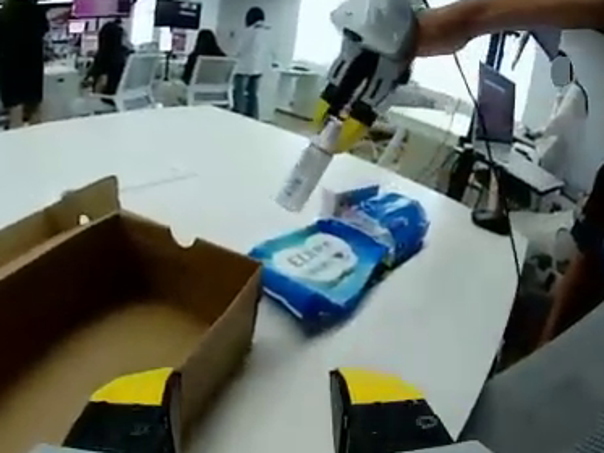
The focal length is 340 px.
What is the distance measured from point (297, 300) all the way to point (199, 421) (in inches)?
5.68

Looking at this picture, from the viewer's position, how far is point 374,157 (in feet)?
11.63

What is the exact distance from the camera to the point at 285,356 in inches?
11.65

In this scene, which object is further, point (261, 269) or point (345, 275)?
point (345, 275)

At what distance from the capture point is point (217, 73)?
3053 millimetres

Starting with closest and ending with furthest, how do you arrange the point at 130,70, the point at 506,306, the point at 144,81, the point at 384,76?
the point at 384,76
the point at 506,306
the point at 130,70
the point at 144,81

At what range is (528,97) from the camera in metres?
3.59

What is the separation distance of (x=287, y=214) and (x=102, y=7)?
3398 millimetres

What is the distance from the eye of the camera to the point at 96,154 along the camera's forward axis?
63.4cm

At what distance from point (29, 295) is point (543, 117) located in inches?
196.90

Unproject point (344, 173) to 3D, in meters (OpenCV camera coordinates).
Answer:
(0.097, -0.119, 0.772)

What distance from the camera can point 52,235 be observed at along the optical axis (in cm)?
34.6

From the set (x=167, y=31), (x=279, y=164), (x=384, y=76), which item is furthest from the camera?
(x=167, y=31)

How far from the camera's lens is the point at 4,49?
1.52 m

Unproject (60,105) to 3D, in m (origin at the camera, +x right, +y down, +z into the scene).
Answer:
(-2.091, -1.077, 2.329)

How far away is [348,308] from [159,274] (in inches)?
7.69

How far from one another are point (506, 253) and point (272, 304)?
1.564ft

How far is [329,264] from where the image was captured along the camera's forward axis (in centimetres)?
38.3

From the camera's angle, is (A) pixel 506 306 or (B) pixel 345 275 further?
(A) pixel 506 306

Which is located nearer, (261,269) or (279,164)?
(261,269)

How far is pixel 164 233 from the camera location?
0.28 m

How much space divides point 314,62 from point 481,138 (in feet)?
16.73

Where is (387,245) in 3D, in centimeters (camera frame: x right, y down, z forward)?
(11.5, 2.5, 44.7)
